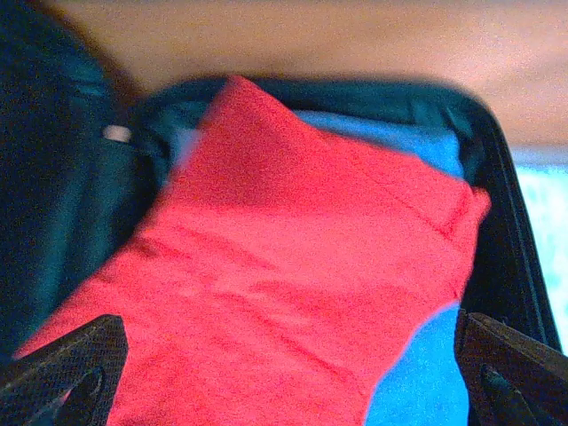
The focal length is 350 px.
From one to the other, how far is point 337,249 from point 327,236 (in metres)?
0.012

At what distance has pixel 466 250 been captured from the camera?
261 mm

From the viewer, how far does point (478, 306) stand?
0.270 meters

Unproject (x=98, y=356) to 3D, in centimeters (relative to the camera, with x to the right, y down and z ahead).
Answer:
(-4.5, 3.5, 8.3)

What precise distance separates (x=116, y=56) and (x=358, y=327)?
0.311 m

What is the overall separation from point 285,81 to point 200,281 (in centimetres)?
19.4

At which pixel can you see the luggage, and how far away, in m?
(497,177), 0.277 m

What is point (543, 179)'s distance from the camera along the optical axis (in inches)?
15.25

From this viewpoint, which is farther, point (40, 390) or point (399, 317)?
point (399, 317)

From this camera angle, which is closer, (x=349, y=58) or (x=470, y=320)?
(x=470, y=320)

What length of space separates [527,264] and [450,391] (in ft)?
0.355

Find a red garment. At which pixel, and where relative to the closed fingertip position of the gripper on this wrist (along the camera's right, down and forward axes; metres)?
[293, 266], offset (0.005, 0.007, 0.156)

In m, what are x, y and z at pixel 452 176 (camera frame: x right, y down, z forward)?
(0.130, -0.028, 0.268)

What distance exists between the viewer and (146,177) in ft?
0.999

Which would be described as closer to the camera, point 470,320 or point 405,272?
point 470,320

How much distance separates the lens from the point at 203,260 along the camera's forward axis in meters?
0.251

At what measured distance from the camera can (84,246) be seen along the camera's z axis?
0.258 m

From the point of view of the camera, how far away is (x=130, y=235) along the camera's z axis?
11.05 inches

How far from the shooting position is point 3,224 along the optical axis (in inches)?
8.97
